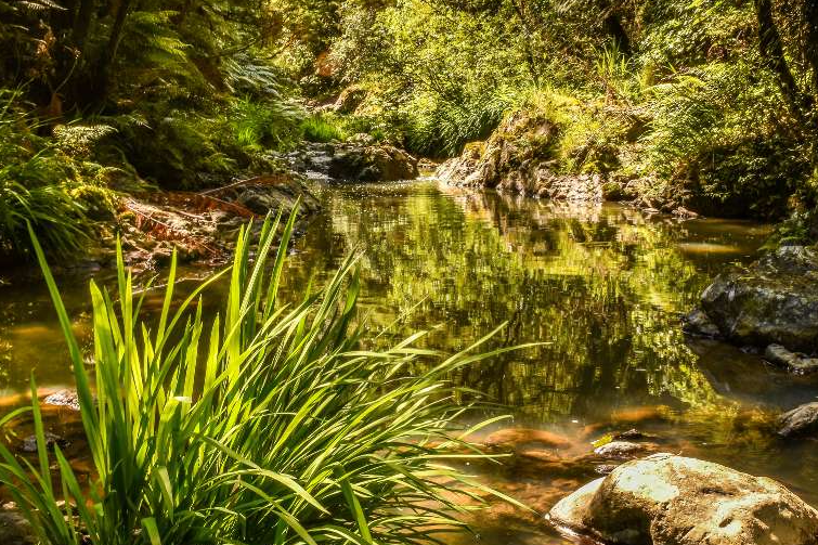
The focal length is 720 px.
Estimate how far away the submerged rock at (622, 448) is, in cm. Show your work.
Edges: (593, 450), (657, 449)
Actual size ≈ 28.6 cm
Size in pixels = √((657 − 593)² + (450 − 449)²) = 64 px
Depth = focal length × actual size ÷ size in pixels = 720 × 28.6 ÷ 64 = 321.8 cm
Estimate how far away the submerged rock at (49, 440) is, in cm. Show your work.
Edges: (19, 446), (67, 439)
Actual size ≈ 19.6 cm
Size in pixels = √((67 − 19)² + (446 − 439)²) = 49 px
Depth = focal length × actual size ÷ size in pixels = 720 × 19.6 ÷ 49 = 288.0 cm
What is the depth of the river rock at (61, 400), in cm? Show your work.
Edges: (43, 398), (79, 406)
Actual size ≈ 18.0 cm
Size in pixels = √((79 − 43)² + (406 − 398)²) = 37 px
Depth = focal length × actual size ÷ size in pixels = 720 × 18.0 ÷ 37 = 350.3 cm
